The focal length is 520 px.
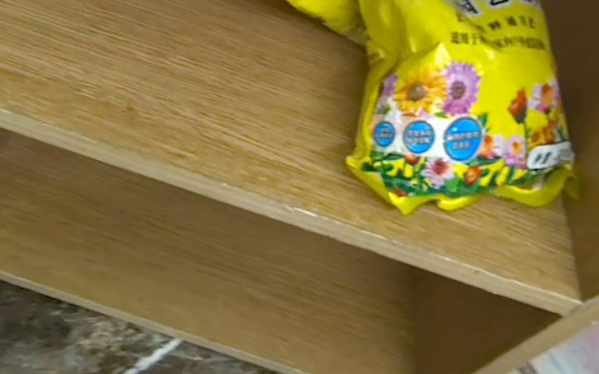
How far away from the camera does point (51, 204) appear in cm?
33.4

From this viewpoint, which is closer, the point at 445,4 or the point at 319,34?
the point at 445,4

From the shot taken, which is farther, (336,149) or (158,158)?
(336,149)

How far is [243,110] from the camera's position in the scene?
21.8 centimetres

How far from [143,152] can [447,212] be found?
0.409ft

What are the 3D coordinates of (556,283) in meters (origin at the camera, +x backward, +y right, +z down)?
(-0.216, 0.099, 0.033)

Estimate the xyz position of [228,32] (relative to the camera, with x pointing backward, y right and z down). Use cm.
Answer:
(-24.2, -3.5, -7.0)

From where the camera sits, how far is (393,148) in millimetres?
197

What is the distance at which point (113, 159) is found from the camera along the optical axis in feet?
0.643

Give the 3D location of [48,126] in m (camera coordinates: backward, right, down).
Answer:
(-0.189, -0.096, -0.022)

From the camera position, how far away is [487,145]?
201mm

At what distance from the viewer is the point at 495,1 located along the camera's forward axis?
20.6 cm

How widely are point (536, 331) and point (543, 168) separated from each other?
6.7cm

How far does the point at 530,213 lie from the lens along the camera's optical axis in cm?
23.4

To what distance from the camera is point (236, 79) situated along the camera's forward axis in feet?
0.744

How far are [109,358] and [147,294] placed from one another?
4.1cm

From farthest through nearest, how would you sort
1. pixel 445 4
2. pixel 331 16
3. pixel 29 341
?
pixel 29 341 → pixel 331 16 → pixel 445 4

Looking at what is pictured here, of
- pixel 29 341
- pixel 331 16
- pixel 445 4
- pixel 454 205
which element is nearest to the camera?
pixel 445 4

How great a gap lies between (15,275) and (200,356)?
0.399 ft

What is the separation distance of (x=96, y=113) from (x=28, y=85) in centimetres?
2.9

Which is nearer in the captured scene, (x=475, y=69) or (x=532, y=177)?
(x=475, y=69)

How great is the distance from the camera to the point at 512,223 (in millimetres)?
227

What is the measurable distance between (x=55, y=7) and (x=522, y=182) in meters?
0.213
